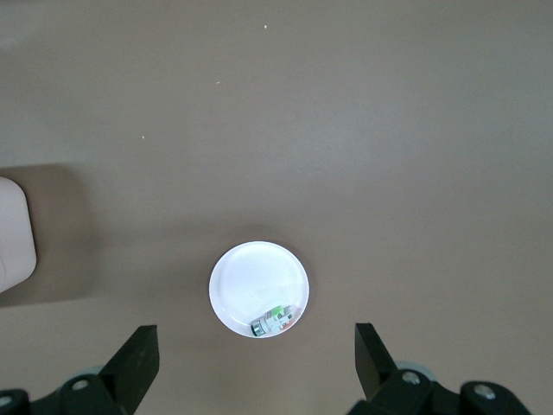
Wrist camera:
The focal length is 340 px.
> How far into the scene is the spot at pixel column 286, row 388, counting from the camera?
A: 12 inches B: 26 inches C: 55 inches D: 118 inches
B
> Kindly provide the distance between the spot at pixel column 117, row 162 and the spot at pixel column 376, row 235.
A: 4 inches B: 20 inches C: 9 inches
B
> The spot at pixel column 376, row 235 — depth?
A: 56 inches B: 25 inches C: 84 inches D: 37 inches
B
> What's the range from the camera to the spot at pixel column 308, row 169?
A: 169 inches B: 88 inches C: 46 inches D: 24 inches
D
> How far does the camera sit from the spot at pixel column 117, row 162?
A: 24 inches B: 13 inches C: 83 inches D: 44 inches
A
